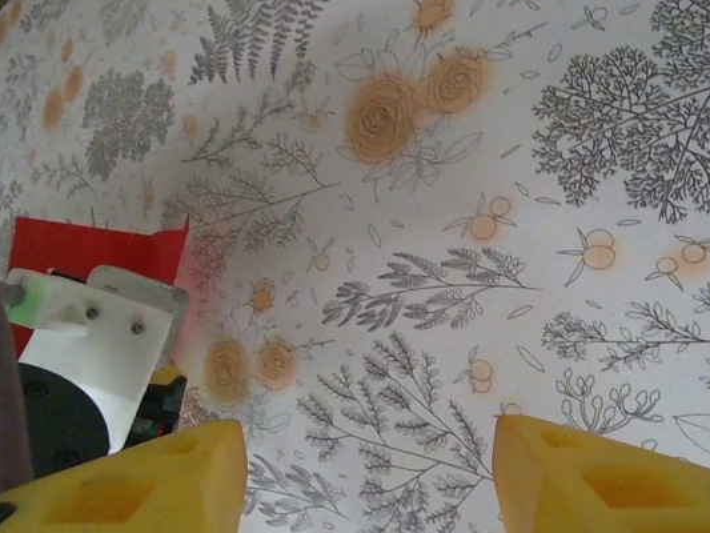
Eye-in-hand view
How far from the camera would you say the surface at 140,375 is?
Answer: 8.7 in
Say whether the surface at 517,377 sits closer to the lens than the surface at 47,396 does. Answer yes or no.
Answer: no
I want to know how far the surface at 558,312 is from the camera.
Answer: 7.9 in
